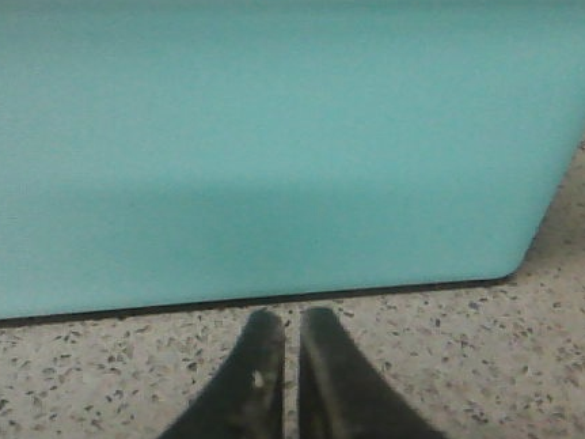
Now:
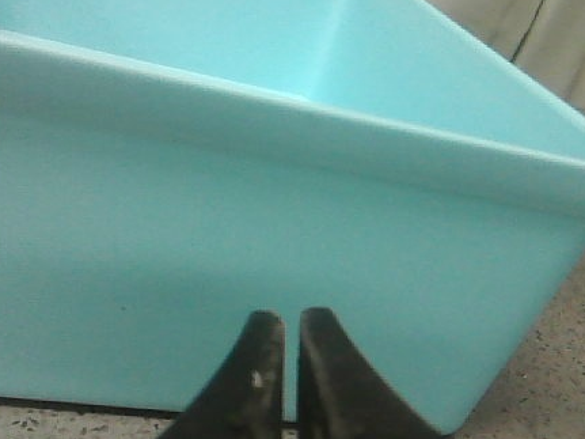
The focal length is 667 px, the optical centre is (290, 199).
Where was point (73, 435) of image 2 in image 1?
[120, 341]
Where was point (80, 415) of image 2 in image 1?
[121, 320]
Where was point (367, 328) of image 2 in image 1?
[394, 178]
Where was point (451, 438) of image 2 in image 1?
[512, 280]
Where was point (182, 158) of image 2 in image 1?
[142, 24]
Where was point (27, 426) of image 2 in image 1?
[73, 340]
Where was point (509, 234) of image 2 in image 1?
[534, 39]
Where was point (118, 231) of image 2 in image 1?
[100, 123]
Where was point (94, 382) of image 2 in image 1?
[127, 286]
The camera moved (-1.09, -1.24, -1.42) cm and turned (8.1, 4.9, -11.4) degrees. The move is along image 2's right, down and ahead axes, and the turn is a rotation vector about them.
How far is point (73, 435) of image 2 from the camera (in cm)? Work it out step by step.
Same point in image 1: (120, 341)
Lens distortion: small
Without the rotation = (120, 341) rotated by (-8.1, -4.9, 11.4) degrees = (14, 403)
Disparity in x = 14 − 73 = -59 px
Pixels from centre = 14 − 290 = -276 px
Depth = (focal length × move right − pixels from centre × move ahead) / disparity = (667 × (-1.09) − (-276) × (-1.42)) / (-59) = (-727.03 − 391.92) / (-59) = -1118.95 / (-59) = 19.0 cm
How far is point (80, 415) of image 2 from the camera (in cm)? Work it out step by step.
Same point in image 1: (121, 320)
Lens distortion: small
Without the rotation = (121, 320) rotated by (-8.1, -4.9, 11.4) degrees = (20, 380)
Disparity in x = 20 − 80 = -60 px
Pixels from centre = 20 − 290 = -270 px
Depth = (focal length × move right − pixels from centre × move ahead) / disparity = (667 × (-1.09) − (-270) × (-1.42)) / (-60) = (-727.03 − 383.4) / (-60) = -1110.43 / (-60) = 18.5 cm
